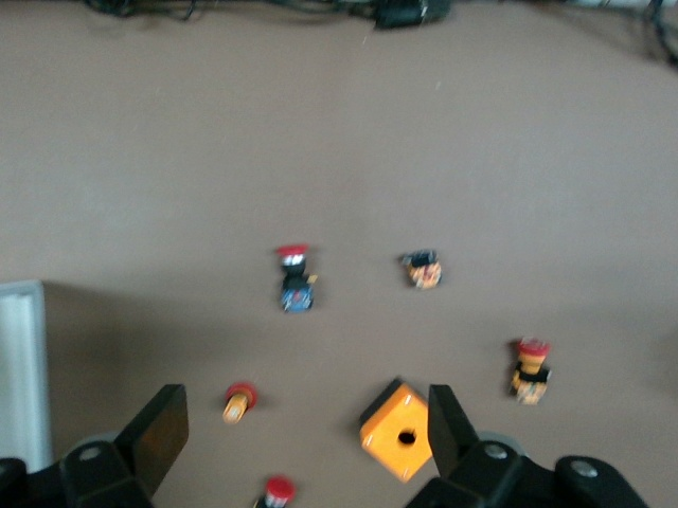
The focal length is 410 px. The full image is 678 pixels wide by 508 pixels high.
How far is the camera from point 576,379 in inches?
21.12

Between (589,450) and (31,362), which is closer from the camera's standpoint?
(31,362)

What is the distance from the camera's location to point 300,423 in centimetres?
52.7

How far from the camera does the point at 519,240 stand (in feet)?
1.708

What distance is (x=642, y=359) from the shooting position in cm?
53.8

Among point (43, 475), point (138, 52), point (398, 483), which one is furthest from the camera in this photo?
point (398, 483)

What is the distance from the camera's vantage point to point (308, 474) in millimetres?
533

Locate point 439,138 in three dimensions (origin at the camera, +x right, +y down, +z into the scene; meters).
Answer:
(0.120, -0.149, 0.507)

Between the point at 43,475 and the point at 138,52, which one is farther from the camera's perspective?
the point at 138,52

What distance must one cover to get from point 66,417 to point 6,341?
0.410ft

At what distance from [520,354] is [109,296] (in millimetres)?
518

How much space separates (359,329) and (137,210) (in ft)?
1.025

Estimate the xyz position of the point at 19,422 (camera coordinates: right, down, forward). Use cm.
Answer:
(-37.9, 19.3, 47.9)

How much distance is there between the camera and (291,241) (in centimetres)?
51.0

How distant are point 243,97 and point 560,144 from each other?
399 mm

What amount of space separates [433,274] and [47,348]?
0.488 metres

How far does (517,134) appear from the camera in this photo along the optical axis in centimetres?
51.1

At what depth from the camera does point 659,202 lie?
0.524 m

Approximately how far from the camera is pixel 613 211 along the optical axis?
522 mm

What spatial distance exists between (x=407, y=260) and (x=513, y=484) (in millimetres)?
410

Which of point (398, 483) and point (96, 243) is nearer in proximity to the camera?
point (96, 243)

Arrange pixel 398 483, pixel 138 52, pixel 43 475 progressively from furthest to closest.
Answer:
pixel 398 483, pixel 138 52, pixel 43 475

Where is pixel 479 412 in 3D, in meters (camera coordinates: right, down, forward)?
(0.180, 0.201, 0.535)
